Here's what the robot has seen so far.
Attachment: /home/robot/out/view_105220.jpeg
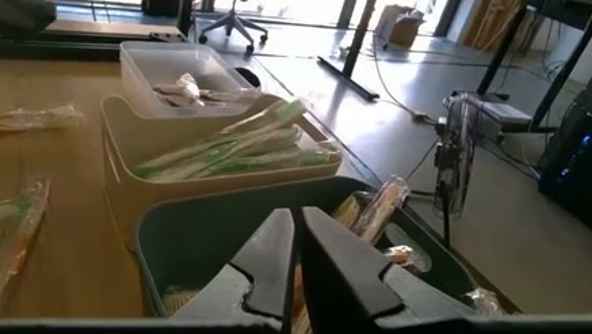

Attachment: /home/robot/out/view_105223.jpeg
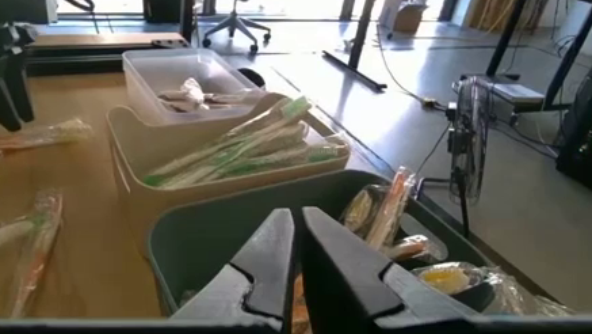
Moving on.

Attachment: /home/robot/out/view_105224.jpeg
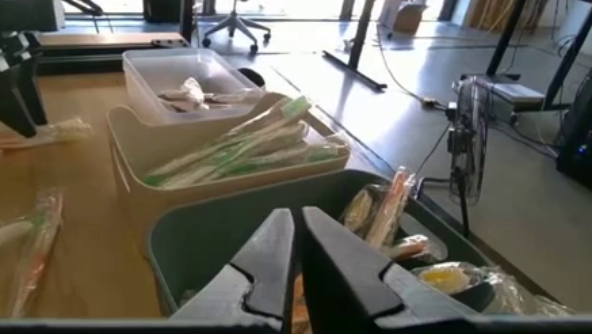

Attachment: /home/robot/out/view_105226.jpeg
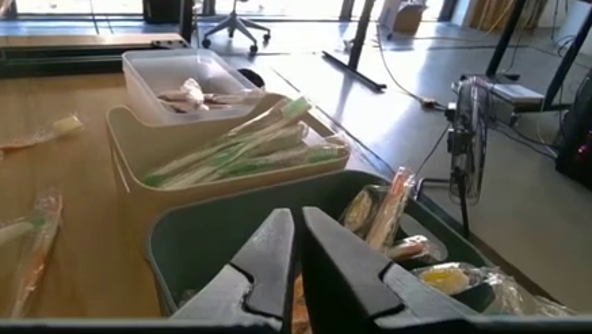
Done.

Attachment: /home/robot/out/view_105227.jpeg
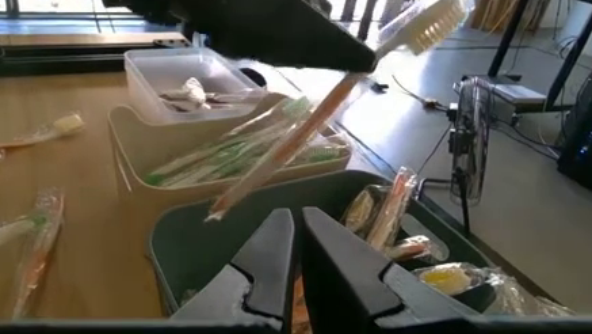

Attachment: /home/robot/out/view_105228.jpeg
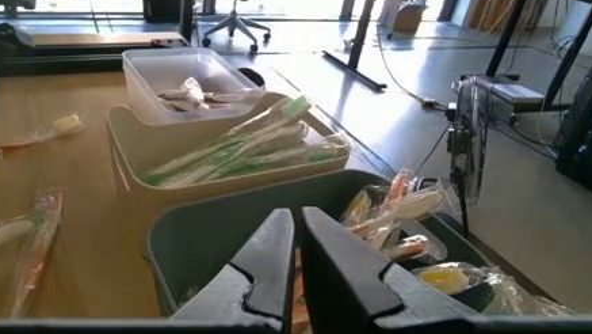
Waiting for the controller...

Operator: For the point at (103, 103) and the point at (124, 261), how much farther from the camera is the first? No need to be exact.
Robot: 0.2 metres
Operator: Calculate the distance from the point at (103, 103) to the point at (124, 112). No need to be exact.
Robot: 0.2 metres
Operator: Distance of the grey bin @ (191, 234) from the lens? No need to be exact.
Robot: 0.3 metres
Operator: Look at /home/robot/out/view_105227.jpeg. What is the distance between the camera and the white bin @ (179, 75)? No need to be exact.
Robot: 0.6 metres
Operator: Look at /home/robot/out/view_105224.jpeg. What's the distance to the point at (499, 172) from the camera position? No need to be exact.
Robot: 2.4 metres
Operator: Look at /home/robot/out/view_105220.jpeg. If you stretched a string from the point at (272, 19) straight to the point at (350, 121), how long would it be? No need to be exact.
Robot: 1.8 metres
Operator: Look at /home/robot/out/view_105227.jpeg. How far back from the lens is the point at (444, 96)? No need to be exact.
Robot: 3.2 metres
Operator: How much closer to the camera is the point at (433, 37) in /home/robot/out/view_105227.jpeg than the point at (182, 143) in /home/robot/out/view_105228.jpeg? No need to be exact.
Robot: 0.2 metres
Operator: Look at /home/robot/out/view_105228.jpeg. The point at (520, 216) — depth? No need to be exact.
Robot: 2.1 metres
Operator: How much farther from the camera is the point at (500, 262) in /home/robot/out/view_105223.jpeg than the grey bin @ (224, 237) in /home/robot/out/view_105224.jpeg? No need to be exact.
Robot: 1.4 metres
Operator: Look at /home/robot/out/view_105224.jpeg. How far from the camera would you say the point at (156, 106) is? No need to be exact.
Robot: 0.4 metres
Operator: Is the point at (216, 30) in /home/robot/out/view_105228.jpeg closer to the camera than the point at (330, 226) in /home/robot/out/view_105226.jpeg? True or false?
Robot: False
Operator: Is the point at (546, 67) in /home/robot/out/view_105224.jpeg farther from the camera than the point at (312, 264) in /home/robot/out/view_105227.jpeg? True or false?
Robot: True
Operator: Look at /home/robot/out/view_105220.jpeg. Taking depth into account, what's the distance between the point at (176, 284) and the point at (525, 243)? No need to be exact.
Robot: 2.1 metres
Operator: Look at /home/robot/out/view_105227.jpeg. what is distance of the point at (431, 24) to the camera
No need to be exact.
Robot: 0.2 metres
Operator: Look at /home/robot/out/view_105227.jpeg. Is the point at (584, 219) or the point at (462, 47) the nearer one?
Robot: The point at (584, 219)
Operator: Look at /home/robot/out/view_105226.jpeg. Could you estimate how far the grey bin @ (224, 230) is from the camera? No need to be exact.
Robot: 0.3 metres
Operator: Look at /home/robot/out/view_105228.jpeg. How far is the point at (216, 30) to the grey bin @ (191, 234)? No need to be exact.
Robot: 3.3 metres
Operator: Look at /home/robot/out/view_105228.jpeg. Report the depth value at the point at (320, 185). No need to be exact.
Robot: 0.4 metres
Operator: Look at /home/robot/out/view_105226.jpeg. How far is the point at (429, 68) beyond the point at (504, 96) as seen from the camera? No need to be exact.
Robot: 0.8 metres
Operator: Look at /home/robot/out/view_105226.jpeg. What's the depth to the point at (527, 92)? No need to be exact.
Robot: 3.0 metres
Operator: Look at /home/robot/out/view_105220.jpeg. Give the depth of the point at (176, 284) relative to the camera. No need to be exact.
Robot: 0.3 metres
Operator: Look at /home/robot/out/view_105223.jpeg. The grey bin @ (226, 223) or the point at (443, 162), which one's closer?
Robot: The grey bin @ (226, 223)
